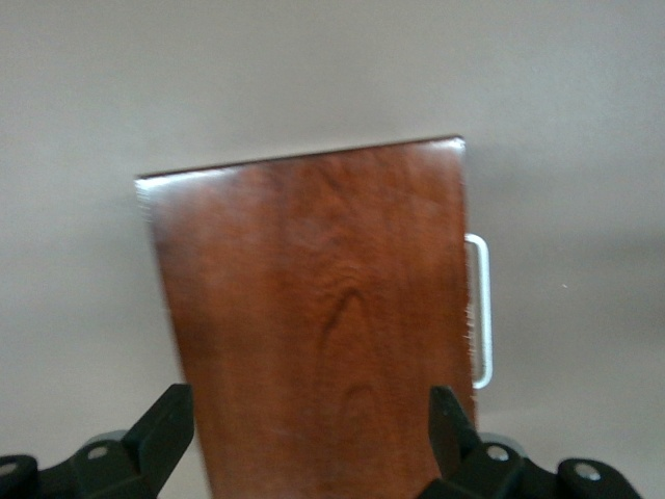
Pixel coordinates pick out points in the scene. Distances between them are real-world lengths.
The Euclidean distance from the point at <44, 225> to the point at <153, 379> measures 26.0 centimetres.
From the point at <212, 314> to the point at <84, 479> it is 25.1 centimetres.
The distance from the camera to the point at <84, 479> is 9.3 centimetres.
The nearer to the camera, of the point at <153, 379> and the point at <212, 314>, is the point at <212, 314>.
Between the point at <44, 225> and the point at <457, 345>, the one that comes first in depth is the point at <457, 345>.
